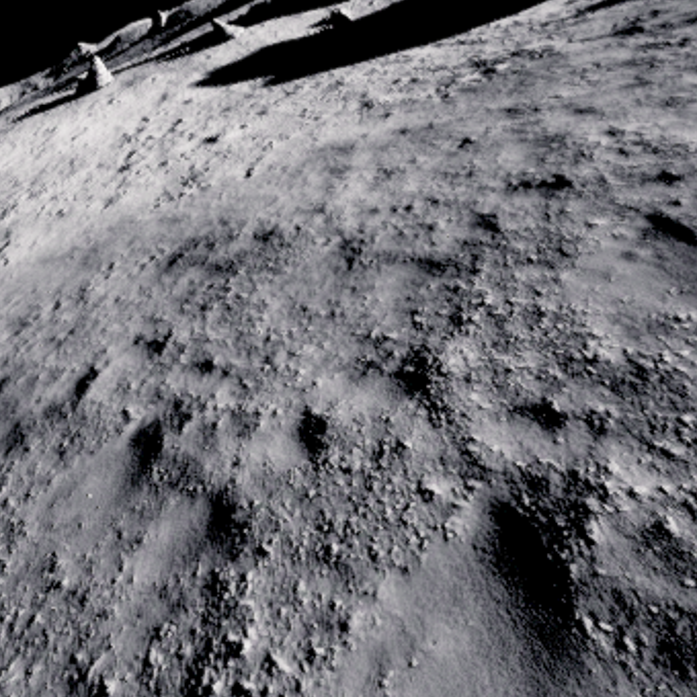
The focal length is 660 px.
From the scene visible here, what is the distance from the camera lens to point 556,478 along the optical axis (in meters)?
5.03

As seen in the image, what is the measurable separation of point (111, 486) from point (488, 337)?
13.3 feet

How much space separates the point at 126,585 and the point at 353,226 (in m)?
6.45

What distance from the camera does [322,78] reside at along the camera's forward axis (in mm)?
26907

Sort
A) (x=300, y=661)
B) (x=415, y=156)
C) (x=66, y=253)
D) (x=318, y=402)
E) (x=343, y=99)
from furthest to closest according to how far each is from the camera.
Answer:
1. (x=343, y=99)
2. (x=66, y=253)
3. (x=415, y=156)
4. (x=318, y=402)
5. (x=300, y=661)

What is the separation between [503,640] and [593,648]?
461 millimetres

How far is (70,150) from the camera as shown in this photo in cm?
2540

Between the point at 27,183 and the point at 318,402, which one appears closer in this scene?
the point at 318,402

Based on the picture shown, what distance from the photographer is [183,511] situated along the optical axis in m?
6.06

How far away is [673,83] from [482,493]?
352 inches

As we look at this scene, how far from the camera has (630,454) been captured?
5013 millimetres

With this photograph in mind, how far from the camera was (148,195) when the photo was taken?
1703cm

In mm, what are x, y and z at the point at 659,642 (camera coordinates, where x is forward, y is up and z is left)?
(3983, -1440, -1524)

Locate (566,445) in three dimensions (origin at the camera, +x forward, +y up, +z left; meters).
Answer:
(5.25, -0.64, -1.51)

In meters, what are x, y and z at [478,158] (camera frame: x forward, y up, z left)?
(11.18, 3.25, -2.13)

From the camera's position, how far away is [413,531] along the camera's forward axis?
16.6 feet

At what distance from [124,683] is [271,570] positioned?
126cm

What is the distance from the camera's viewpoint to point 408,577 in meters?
4.77

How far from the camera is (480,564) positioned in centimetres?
467

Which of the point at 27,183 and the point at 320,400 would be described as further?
the point at 27,183

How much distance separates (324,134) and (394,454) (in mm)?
13283

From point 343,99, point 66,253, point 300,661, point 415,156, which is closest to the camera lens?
point 300,661

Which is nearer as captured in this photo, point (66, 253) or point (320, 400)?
point (320, 400)
